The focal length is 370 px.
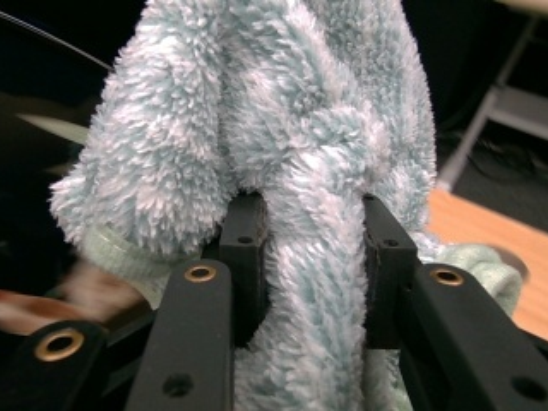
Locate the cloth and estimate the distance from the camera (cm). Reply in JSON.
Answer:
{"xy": [295, 129], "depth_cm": 9.0}

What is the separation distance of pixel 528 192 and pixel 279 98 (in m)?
1.886

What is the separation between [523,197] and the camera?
1.581 meters

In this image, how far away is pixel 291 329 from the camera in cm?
8.0

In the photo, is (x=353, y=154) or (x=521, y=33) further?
(x=521, y=33)

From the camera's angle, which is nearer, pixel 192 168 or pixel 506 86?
pixel 192 168

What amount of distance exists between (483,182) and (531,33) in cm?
59.8

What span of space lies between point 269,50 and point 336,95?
1.9 cm

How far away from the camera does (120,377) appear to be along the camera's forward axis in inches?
2.44

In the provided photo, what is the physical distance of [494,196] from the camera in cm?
157.0

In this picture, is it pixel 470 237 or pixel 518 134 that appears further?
pixel 518 134

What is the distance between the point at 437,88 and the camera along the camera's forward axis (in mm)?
1460

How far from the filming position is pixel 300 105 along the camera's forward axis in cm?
8.8

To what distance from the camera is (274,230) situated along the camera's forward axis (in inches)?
3.54

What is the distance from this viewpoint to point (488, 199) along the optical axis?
154.4 centimetres

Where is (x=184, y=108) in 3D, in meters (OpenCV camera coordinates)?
(-0.019, -0.021, 0.080)

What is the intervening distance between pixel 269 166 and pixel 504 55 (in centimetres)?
176.0

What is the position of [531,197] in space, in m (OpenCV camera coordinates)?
(1.103, -0.033, 1.589)
